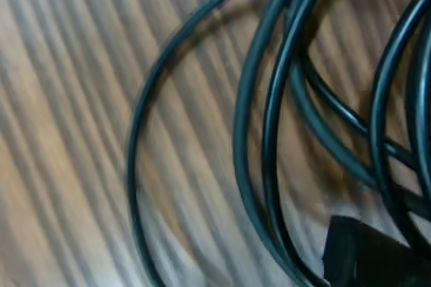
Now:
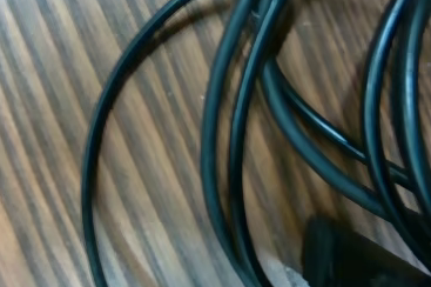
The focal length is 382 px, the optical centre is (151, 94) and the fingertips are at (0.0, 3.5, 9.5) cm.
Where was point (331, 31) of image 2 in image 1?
[363, 21]
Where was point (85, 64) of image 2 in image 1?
[147, 36]
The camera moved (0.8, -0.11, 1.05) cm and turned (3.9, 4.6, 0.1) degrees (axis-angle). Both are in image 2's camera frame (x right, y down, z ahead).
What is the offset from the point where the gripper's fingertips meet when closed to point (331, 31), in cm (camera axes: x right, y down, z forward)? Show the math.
Match in image 1: (363, 21)
Lens distortion: too large to triangulate
Depth by eye ≈ 9.2 cm
Right of the camera = (x − centre x) × depth / focal length = (331 − 151) × 9.2 / 382 = 4.3 cm
Down from the camera = (y − centre y) × depth / focal length = (31 − 94) × 9.2 / 382 = -1.5 cm
From the fingertips = (right, down, depth) − fingertips = (4.3, -1.5, 9.2) − (0.0, 3.5, 9.5) = (4.3, -5.0, -0.3) cm
Is that point where the fingertips would close? no
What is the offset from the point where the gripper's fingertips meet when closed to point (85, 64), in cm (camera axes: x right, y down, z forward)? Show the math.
Match in image 1: (147, 36)
Lens distortion: small
Corrected for the turn = (147, 36) rotated by (-3.9, -4.6, -0.1) degrees = (116, 62)
Disparity in x = 116 − 85 = 31 px
Pixels from centre = 116 − 151 = -35 px
Depth = (focal length × move right − pixels from centre × move ahead) / disparity = (382 × 0.8 − (-35) × 1.05) / 31 = (305.6 − (-36.75)) / 31 = 342.35 / 31 = 11.0 cm
Right of the camera = (x − centre x) × depth / focal length = (85 − 151) × 11.0 / 382 = -1.9 cm
Down from the camera = (y − centre y) × depth / focal length = (64 − 94) × 11.0 / 382 = -0.9 cm
From the fingertips = (right, down, depth) − fingertips = (-1.9, -0.9, 11.0) − (0.0, 3.5, 9.5) = (-1.9, -4.4, 1.5) cm
Is that point where the fingertips would close? no
